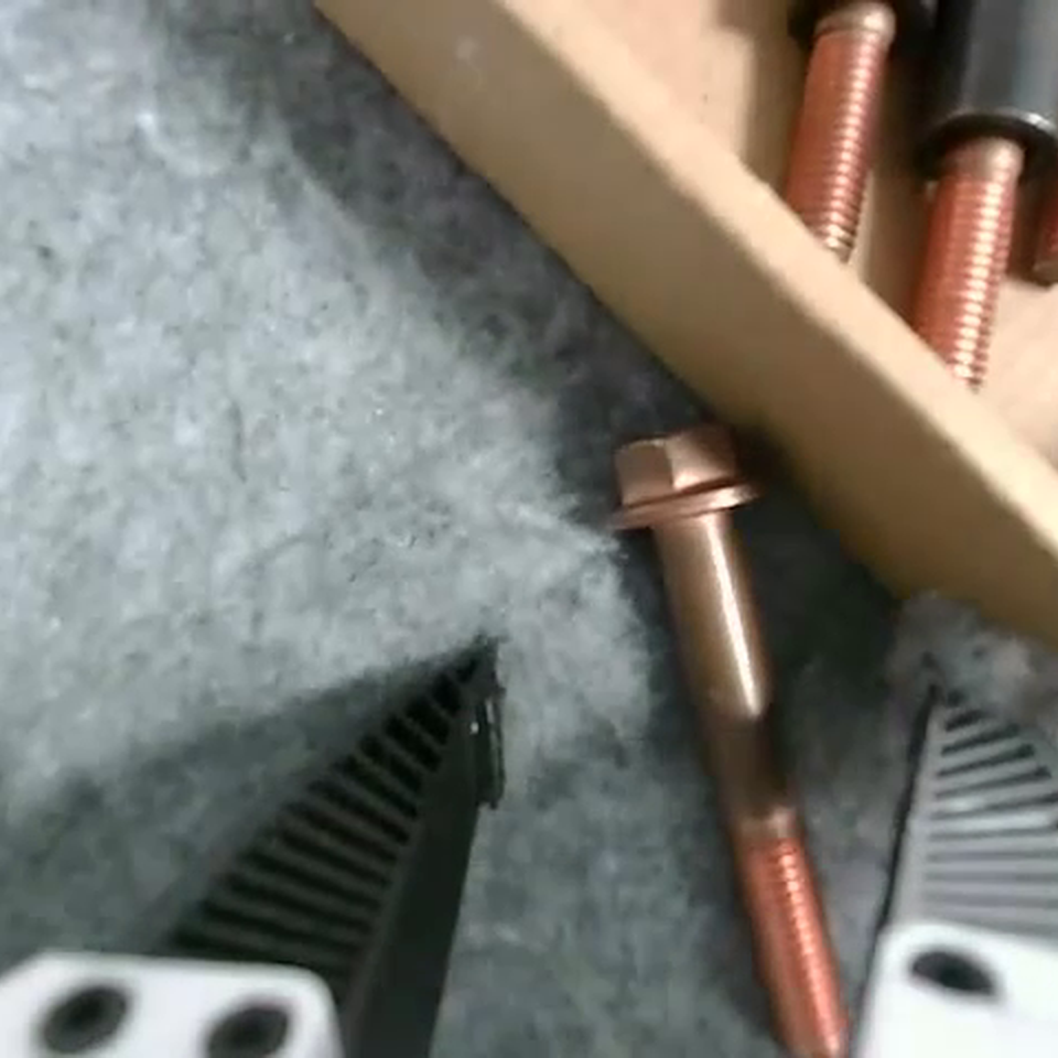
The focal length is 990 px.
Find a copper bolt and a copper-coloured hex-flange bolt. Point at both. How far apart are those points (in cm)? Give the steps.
Copper bolt: at (838, 115), depth ≈ 11.2 cm
Copper-coloured hex-flange bolt: at (682, 486), depth ≈ 10.5 cm
Difference across the image ≈ 4.6 cm
Depth difference = 11.2 - 10.5 = 0.7 cm
Total distance = √(difference across the image² + depth difference²) = √(4.6² + 0.7²) = 4.7 cm
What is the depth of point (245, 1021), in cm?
7.3
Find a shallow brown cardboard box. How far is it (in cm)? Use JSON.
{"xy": [629, 120], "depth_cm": 7.9}
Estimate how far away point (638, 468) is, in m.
0.107
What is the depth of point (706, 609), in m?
0.107
